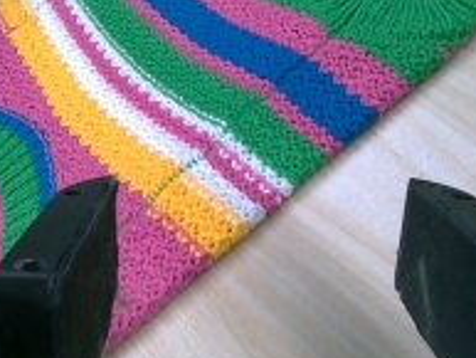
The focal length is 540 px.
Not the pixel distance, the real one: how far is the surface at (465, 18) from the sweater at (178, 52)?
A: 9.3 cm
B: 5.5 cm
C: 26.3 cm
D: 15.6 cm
A: 9.3 cm
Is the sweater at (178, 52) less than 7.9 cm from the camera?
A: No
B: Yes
A: No
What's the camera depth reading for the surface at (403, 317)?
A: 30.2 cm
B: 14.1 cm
B: 14.1 cm
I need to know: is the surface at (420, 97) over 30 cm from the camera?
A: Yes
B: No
B: No
